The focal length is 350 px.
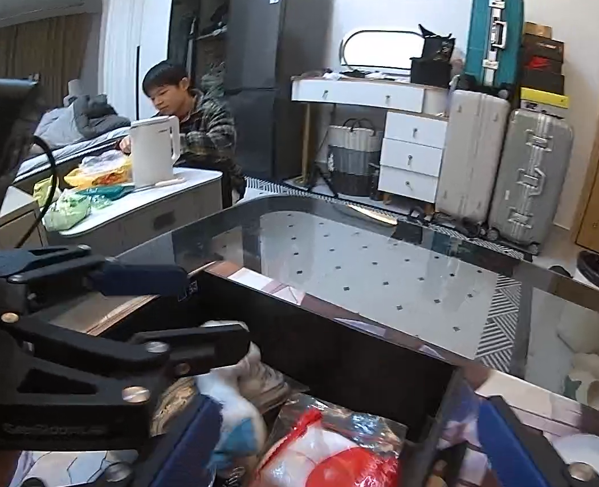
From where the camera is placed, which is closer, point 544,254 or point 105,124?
point 544,254

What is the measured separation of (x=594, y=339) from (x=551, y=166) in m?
1.47

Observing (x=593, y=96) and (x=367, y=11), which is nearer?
(x=593, y=96)

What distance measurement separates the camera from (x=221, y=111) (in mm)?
1460

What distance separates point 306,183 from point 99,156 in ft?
4.84

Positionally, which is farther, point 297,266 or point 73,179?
point 73,179

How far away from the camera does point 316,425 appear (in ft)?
0.53

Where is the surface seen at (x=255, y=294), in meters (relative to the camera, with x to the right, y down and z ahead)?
(-0.027, 0.030, 0.211)

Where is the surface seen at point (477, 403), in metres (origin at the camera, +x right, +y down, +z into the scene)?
(0.130, 0.115, 0.214)

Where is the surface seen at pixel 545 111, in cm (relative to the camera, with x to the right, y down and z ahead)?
(121.3, -75.7, 139.3)

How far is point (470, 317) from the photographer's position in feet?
1.13

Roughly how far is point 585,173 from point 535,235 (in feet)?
2.26

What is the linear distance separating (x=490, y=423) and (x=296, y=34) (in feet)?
8.18

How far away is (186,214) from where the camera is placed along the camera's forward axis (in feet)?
3.56

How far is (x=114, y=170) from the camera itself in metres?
1.15

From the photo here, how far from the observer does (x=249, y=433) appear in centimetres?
14.5

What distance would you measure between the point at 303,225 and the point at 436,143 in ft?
4.84

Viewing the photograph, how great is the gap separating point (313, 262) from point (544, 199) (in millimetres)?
1575

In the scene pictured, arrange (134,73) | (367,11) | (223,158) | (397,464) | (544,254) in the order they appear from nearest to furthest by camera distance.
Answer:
1. (397,464)
2. (223,158)
3. (544,254)
4. (367,11)
5. (134,73)

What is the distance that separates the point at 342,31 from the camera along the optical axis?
2.20 meters

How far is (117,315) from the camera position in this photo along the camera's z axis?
0.31m

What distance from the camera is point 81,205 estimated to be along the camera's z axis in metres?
0.84

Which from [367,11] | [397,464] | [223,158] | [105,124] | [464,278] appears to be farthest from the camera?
[367,11]
